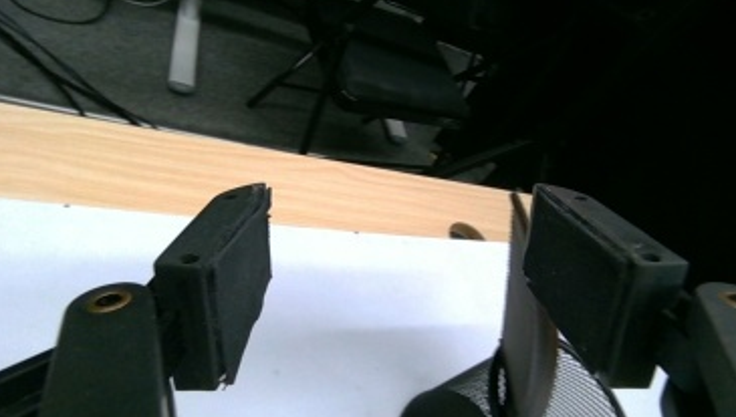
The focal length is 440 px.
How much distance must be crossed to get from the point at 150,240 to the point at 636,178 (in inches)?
50.49

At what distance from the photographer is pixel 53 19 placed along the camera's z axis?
1258 millimetres

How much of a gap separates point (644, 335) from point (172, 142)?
36.0 centimetres

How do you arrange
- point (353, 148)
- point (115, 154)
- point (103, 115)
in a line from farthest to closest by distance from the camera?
point (353, 148)
point (103, 115)
point (115, 154)

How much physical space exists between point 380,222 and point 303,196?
0.08 metres

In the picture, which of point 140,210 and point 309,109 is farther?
point 309,109

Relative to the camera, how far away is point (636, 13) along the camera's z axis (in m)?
1.10

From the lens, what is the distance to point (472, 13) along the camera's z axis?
0.95 metres

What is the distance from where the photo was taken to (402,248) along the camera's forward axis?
0.38m

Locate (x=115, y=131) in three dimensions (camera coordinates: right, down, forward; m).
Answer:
(-0.196, -0.059, 0.341)

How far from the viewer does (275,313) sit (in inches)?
11.20

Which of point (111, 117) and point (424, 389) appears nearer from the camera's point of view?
point (424, 389)

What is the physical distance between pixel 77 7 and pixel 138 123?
0.52m

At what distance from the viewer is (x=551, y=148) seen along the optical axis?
55.22 inches

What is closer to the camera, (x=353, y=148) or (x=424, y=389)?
(x=424, y=389)

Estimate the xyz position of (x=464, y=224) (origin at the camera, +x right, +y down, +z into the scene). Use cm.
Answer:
(10.4, 1.8, 47.1)

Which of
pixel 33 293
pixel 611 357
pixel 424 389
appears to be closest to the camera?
pixel 611 357

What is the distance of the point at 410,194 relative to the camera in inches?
18.08

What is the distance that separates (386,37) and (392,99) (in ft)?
0.80

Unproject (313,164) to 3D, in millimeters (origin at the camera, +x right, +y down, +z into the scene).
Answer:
(-52, -42, 420)

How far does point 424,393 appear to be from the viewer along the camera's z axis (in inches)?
11.04

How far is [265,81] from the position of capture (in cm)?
150.5

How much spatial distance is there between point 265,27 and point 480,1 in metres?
1.05
